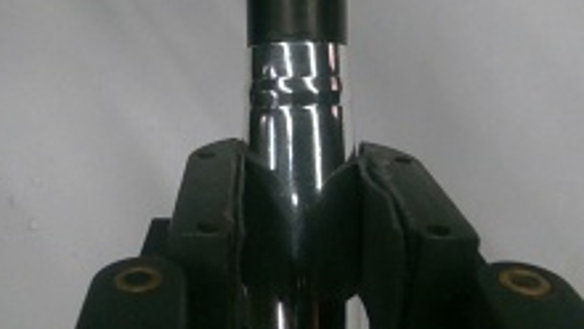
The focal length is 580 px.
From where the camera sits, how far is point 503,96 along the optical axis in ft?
0.614

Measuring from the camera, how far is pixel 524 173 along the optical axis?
180 millimetres

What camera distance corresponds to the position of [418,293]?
6.8cm

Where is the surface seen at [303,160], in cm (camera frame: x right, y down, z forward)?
(0.2, -0.1, 8.4)

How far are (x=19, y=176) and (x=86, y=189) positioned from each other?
2.4 centimetres

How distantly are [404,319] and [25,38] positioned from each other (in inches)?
7.06

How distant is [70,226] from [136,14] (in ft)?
0.252

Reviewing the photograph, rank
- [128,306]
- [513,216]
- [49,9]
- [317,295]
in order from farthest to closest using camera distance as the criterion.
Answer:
1. [49,9]
2. [513,216]
3. [317,295]
4. [128,306]

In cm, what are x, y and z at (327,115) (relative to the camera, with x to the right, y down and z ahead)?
(0.5, -0.7, 8.5)

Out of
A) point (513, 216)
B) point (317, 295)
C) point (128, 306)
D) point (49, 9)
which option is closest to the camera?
point (128, 306)

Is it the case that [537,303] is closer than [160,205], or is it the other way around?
[537,303]

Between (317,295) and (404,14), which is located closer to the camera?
(317,295)

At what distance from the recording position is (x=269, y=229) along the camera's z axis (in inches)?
3.25

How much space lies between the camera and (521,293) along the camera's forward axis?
0.218 ft

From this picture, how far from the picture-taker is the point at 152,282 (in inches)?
2.51

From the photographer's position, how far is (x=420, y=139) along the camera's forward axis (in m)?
0.184

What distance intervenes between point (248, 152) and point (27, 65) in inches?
5.60

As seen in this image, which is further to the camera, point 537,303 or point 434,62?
point 434,62

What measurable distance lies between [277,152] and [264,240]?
0.013 meters

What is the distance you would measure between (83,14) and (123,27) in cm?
1.6

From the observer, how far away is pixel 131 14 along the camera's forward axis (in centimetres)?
19.9

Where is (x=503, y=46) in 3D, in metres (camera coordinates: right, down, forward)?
(0.068, -0.038, 0.192)

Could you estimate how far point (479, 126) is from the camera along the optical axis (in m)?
0.185
